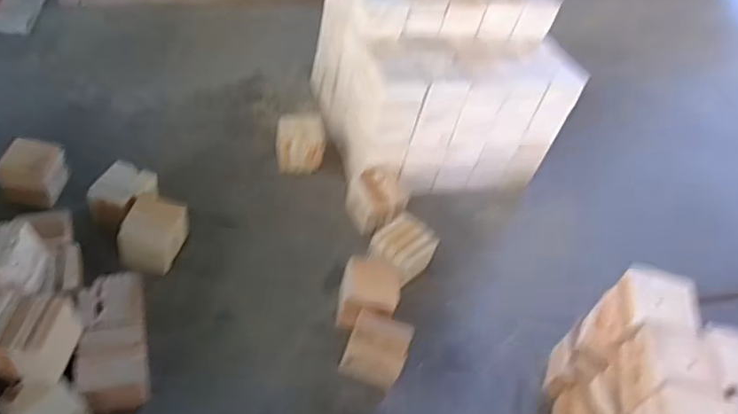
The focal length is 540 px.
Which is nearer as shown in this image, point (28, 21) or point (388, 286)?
point (388, 286)

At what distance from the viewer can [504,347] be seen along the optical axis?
1.038 meters

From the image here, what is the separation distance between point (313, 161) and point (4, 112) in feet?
2.589

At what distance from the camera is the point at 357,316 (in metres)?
0.958

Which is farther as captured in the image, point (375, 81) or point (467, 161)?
point (467, 161)

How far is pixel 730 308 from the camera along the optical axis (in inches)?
49.35

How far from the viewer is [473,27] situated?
1.237m

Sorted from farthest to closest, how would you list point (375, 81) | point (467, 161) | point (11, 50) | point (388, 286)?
point (11, 50), point (467, 161), point (375, 81), point (388, 286)

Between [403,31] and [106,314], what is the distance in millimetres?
813

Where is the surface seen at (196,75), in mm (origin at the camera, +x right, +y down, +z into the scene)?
(-456, -347, 1391)

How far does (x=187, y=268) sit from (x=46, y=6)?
1.183 m

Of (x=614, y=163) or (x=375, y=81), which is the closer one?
(x=375, y=81)

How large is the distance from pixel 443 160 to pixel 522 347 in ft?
1.421

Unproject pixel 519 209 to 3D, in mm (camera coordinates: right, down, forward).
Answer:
(371, 5, 1399)

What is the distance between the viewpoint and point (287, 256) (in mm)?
1179

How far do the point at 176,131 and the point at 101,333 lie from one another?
0.626m

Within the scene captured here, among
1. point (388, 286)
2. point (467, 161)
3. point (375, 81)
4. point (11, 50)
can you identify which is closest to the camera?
point (388, 286)

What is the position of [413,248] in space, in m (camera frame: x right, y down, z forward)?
(0.084, 0.080, 1.075)

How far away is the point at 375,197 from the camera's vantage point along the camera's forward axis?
1.154m

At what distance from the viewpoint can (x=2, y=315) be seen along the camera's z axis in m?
0.742

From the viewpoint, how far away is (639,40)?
7.211 ft

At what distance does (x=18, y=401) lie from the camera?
2.415 ft

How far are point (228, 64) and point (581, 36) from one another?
141.5cm
